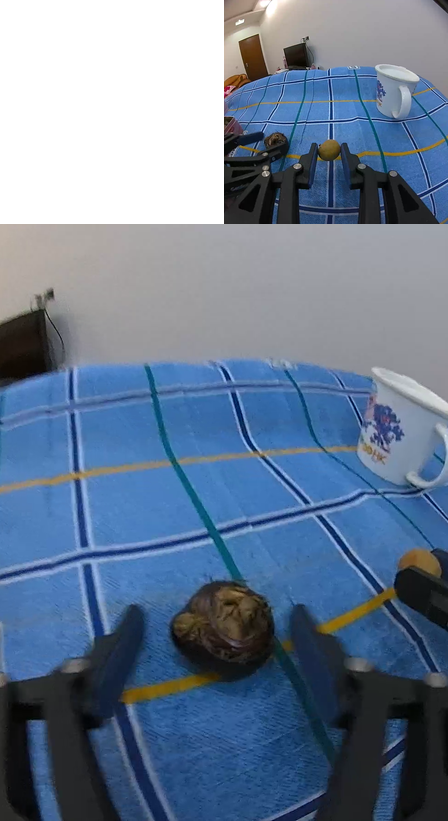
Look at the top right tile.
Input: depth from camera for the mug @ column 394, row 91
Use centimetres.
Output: Somewhere near 17.1 centimetres.
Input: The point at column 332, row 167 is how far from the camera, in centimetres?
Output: It's roughly 13.1 centimetres from the lens.
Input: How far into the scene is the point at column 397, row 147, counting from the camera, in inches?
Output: Its depth is about 5.9 inches.
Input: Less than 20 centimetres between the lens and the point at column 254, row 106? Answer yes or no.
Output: no
